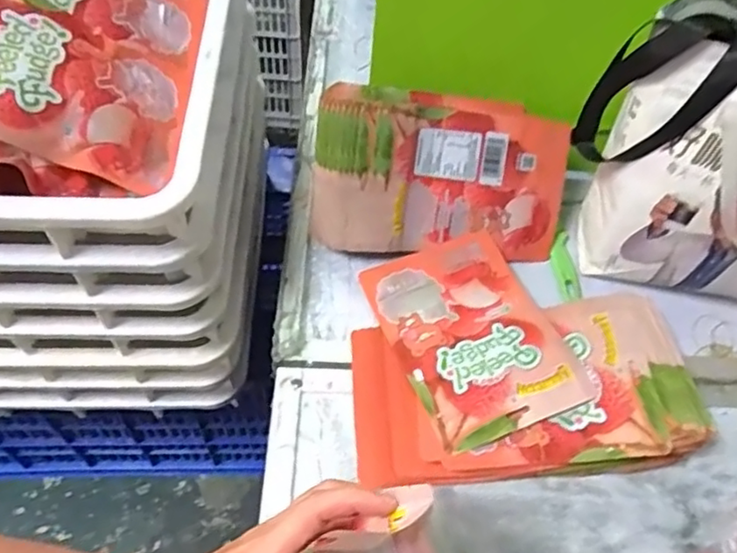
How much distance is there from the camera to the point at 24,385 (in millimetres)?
732

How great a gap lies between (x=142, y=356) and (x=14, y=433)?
1.632ft

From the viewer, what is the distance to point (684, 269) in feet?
2.110

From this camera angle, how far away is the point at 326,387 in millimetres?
618

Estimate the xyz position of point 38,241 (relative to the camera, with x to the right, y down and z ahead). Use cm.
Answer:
(-28.3, -3.0, 53.5)

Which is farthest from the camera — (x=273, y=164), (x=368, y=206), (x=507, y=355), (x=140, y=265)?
(x=273, y=164)

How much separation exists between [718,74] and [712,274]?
218mm

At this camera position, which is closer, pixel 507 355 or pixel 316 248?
pixel 507 355

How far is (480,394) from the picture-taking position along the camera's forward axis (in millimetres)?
576

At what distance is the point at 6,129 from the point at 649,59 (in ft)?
1.729

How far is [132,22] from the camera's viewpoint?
1.947 feet

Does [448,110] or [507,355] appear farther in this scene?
[448,110]

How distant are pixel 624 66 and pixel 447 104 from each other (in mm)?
181

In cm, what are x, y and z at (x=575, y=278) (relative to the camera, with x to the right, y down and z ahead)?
(23.4, 0.2, 70.5)

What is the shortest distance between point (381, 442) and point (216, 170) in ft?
0.988

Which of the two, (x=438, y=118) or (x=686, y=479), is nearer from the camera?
(x=686, y=479)

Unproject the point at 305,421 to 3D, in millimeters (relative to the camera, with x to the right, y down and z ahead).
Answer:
(-60, 139, 598)

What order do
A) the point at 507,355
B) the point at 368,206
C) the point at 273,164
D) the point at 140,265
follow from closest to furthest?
the point at 140,265 → the point at 507,355 → the point at 368,206 → the point at 273,164

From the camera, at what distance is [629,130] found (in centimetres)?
60.1

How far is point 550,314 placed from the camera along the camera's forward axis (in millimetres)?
632

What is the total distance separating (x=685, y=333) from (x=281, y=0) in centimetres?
115.8

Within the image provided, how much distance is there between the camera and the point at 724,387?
2.097 ft

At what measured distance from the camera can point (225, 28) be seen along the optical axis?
62.6 centimetres
